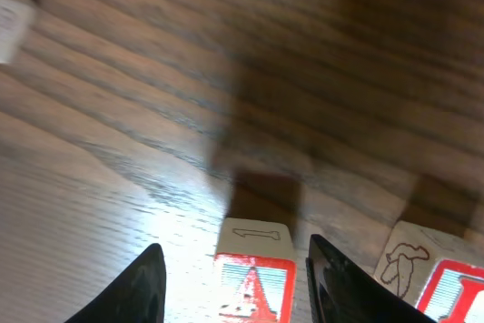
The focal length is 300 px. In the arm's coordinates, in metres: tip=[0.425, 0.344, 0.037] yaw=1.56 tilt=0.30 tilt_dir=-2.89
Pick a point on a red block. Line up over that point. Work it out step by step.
Red block: pixel (254, 282)
Going straight down, the gripper lands at: (230, 253)
Offset right in the picture ~ 0.008 m
Offset up in the picture ~ -0.011 m
Picture right, in the arm's axes = (cos(yaw), sin(yaw)) = (cos(1.56), sin(1.56)) = (0.011, 1.000)
Picture up, in the arm's axes = (-sin(yaw), cos(yaw)) = (-1.000, 0.011)
Move = offset right * picture right + offset up * picture up = 0.008 * (0.011, 1.000) + (-0.011) * (-1.000, 0.011) = (0.011, 0.008) m
Goal = tip + move = (0.425, 0.344) + (0.011, 0.008) = (0.436, 0.352) m
Distance to move = sqrt(0.011**2 + 0.008**2) = 0.014 m
Lined up before moving (within 0.02 m)? 0.014 < 0.02, so yes
